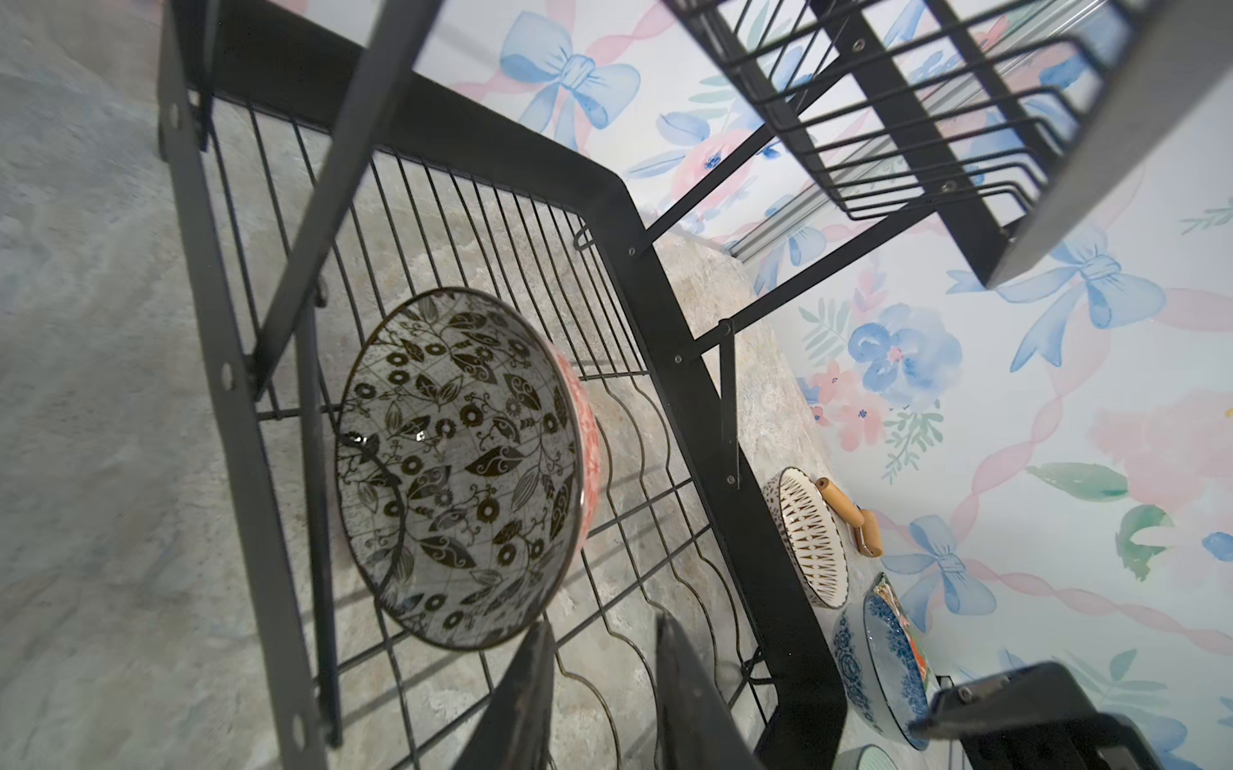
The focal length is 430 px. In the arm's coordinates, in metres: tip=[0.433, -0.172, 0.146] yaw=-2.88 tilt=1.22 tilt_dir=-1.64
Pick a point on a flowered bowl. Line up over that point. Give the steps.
Flowered bowl: pixel (469, 434)
Where the gripper would land: (398, 677)
Gap right in the picture ≈ -0.008 m (measured parallel to the ground, though from here the point appears right of the landing spot)
Gap up in the picture ≈ 0.084 m
Picture right, in the arm's axes = (cos(yaw), sin(yaw)) = (cos(-2.88), sin(-2.88)) = (-0.966, -0.259)
Picture up, in the arm's axes = (-sin(yaw), cos(yaw)) = (0.259, -0.966)
Move = gap right * picture right + gap up * picture up = -0.008 * (-0.966, -0.259) + 0.084 * (0.259, -0.966) = (0.029, -0.079) m
New position = tip + move = (0.433, -0.172) + (0.029, -0.079) = (0.462, -0.251) m
Length of the move = sqrt(0.029^2 + (-0.079)^2) = 0.084 m
Lined up already (within 0.02 m)? 0.084 >= 0.02, so no
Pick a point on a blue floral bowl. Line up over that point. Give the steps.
Blue floral bowl: pixel (883, 710)
Where the gripper would land: (398, 677)
Gap right in the picture ≈ 0.385 m
Gap up in the picture ≈ -0.007 m
Picture right, in the arm's axes = (cos(yaw), sin(yaw)) = (cos(-2.88), sin(-2.88)) = (-0.966, -0.259)
Picture up, in the arm's axes = (-sin(yaw), cos(yaw)) = (0.259, -0.966)
Move = gap right * picture right + gap up * picture up = 0.385 * (-0.966, -0.259) + (-0.007) * (0.259, -0.966) = (-0.374, -0.093) m
New position = tip + move = (0.433, -0.172) + (-0.374, -0.093) = (0.059, -0.265) m
Length of the move = sqrt((-0.374)^2 + (-0.093)^2) = 0.385 m
Lined up already (within 0.02 m)? 0.385 >= 0.02, so no
